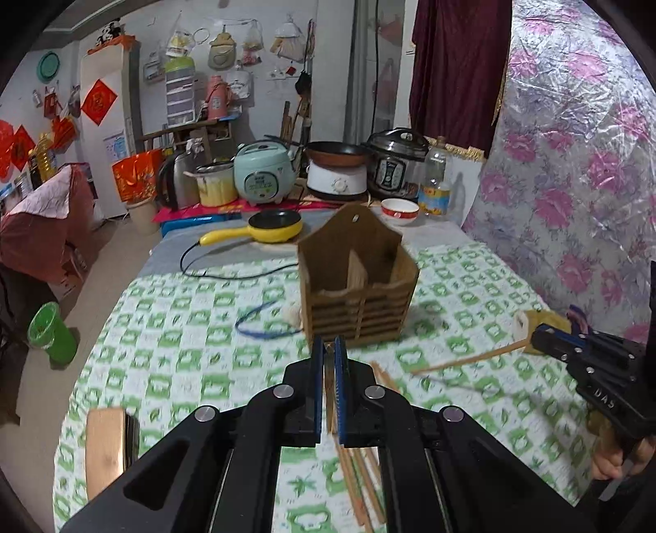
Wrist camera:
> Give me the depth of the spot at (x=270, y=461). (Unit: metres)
0.05 m.
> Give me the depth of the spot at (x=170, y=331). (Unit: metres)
0.37 m.
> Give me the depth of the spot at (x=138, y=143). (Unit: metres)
1.52 m.
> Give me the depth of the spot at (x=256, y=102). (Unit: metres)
1.79 m.
